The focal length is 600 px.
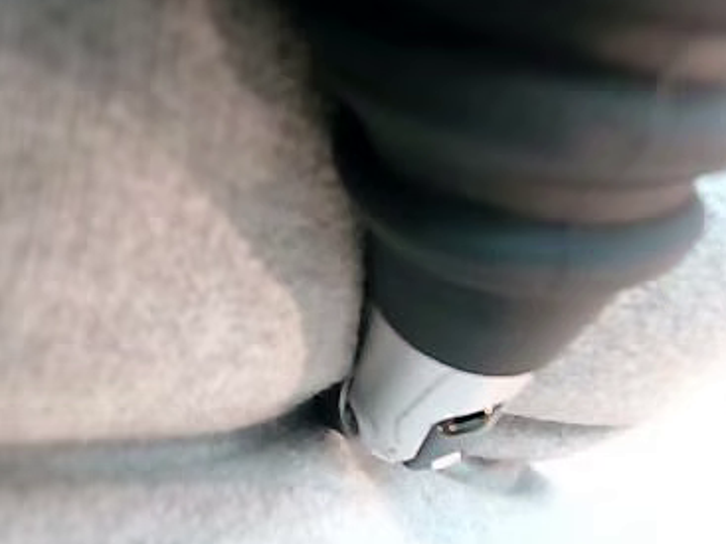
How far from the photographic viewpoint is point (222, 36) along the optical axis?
6.2cm

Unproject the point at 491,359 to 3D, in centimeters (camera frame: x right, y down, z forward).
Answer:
(1.5, 1.1, 7.4)

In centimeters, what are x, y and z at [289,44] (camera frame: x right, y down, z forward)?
(-0.8, -2.4, 6.6)

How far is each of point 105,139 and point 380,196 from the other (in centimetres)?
3.0

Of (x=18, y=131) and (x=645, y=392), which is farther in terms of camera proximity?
(x=645, y=392)

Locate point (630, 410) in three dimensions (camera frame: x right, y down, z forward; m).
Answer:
(0.042, 0.022, 0.099)

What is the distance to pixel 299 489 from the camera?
0.08 meters

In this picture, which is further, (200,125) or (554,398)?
(554,398)

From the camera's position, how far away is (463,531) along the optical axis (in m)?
0.10

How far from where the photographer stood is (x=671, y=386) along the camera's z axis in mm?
91

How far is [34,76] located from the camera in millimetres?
55

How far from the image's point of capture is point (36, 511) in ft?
0.21

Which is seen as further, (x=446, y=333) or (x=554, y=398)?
(x=554, y=398)

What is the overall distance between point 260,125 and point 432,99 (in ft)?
0.07

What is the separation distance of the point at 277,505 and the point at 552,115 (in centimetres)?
5.4

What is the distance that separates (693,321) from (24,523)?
88 mm

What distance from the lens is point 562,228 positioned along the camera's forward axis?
0.07 metres

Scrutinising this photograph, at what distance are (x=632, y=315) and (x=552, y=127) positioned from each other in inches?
1.65

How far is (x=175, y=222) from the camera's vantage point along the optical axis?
6.7 cm

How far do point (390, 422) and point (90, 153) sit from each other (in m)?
0.05

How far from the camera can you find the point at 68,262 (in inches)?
2.44
